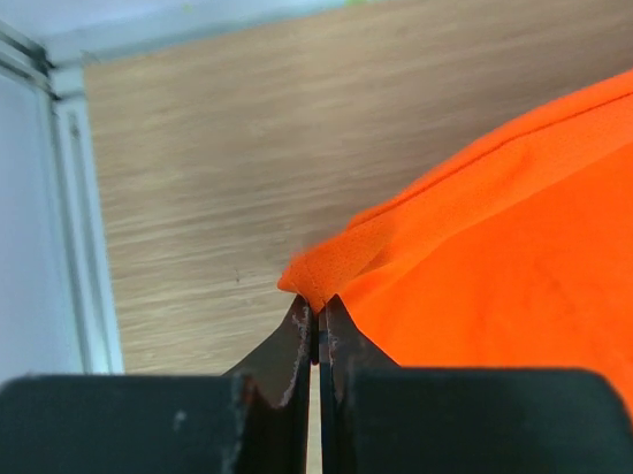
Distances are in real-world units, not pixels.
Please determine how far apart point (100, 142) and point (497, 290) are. 339 millimetres
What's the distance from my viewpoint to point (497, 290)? 305 millimetres
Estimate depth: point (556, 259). 306 millimetres
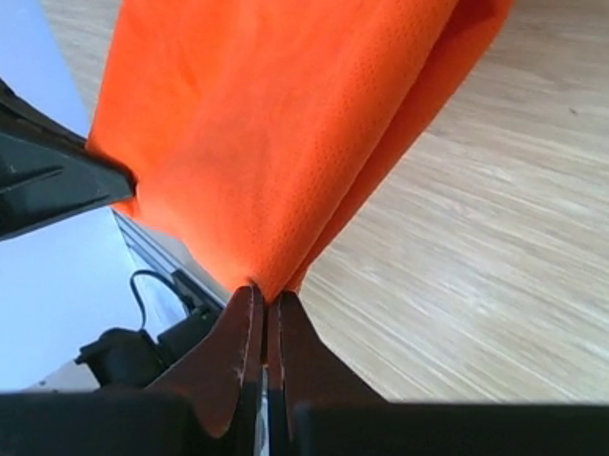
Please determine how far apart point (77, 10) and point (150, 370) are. 347 millimetres
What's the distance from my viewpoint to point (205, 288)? 663 millimetres
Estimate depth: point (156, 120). 294 millimetres
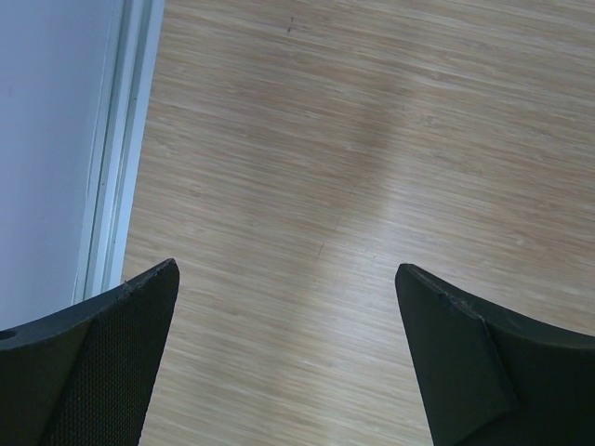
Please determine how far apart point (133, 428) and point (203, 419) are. 301 millimetres
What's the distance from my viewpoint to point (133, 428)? 108 millimetres
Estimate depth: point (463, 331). 94 millimetres
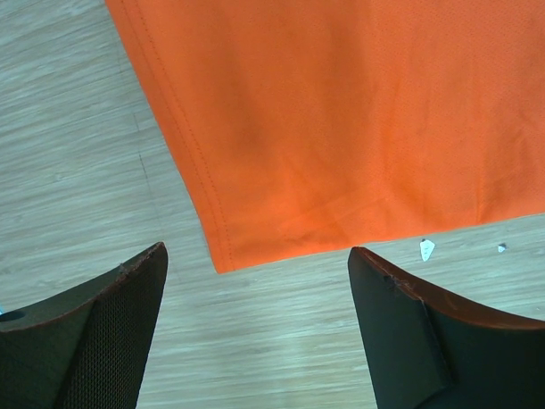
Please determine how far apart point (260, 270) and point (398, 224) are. 99 millimetres
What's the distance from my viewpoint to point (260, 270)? 251 millimetres
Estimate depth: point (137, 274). 114 millimetres
